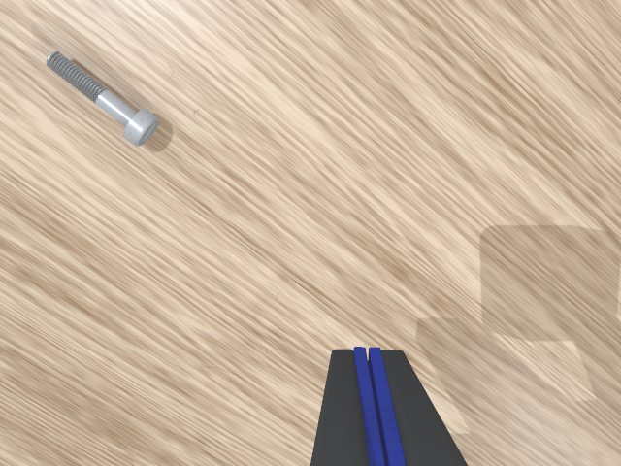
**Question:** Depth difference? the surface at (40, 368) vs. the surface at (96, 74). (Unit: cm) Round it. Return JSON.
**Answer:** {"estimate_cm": 3}

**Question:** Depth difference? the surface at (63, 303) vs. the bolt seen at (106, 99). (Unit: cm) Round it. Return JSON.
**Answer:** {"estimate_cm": 3}

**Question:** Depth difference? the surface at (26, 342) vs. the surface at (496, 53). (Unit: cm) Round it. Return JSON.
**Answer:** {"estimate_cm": 3}

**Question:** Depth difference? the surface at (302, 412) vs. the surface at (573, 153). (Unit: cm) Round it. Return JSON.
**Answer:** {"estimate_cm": 3}

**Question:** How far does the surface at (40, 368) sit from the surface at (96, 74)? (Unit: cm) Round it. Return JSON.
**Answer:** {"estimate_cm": 12}

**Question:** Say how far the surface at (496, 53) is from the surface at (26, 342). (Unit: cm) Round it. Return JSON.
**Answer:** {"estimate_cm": 20}

